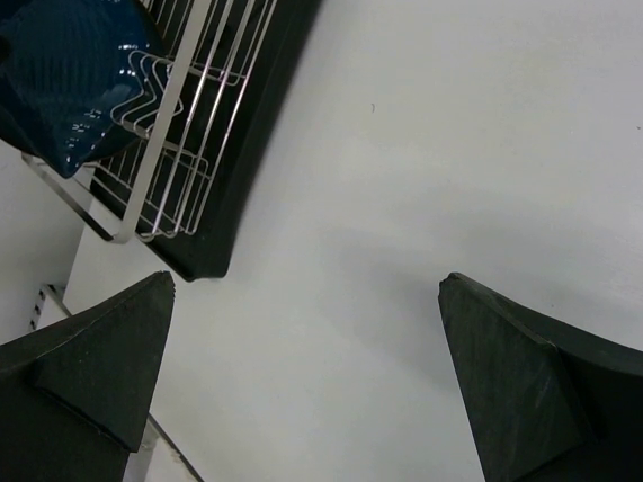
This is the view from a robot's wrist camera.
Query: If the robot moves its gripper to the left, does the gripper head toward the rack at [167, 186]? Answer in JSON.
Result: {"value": true}
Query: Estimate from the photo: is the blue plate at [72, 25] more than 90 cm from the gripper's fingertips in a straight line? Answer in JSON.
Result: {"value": false}
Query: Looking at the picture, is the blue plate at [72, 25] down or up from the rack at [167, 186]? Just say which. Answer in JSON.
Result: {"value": "up"}
